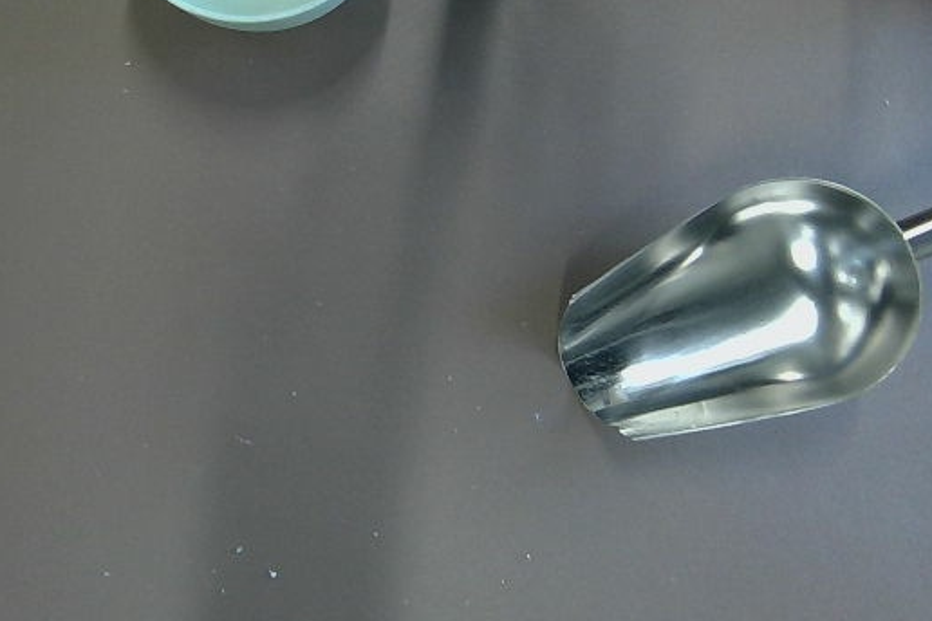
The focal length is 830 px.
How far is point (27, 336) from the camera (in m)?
0.416
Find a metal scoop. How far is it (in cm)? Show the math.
Location: (770, 307)
Opposite edges: (737, 191), (778, 413)
Size in the image = √((778 - 737)² + (413 - 191)²) = 226 px
True size ≈ 9.9 cm
Depth = focal length · true size / size in the image = 830 · 9.9 / 226 = 36.4 cm
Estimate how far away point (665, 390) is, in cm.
37.7
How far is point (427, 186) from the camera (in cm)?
41.2
